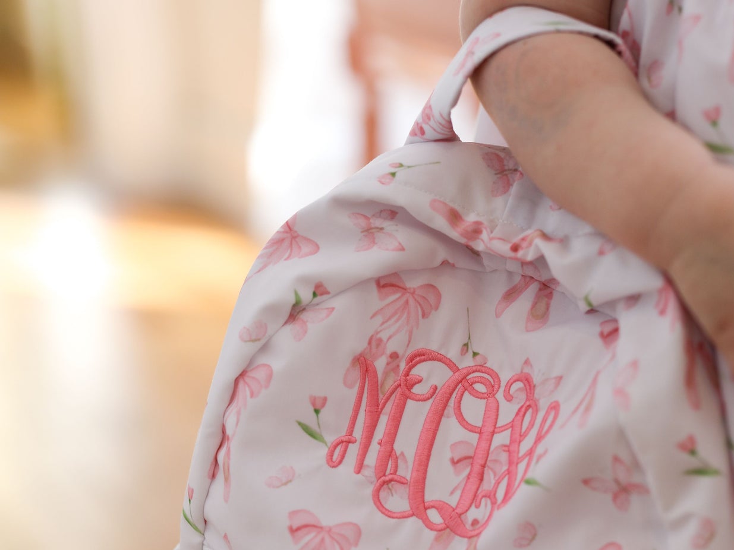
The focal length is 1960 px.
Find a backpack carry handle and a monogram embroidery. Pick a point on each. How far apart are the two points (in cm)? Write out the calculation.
Backpack carry handle: pixel (483, 49), depth ≈ 72.0 cm
Monogram embroidery: pixel (428, 437), depth ≈ 73.6 cm
Offset across the image ≈ 14.3 cm
Depth offset = 73.6 − 72.0 = 1.6 cm
Straight-line distance = √(offset across the image² + depth offset²) = √(14.3² + 1.6²) = 14.4 cm
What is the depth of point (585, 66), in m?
0.698
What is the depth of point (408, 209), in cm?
73.4
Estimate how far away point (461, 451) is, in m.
0.736
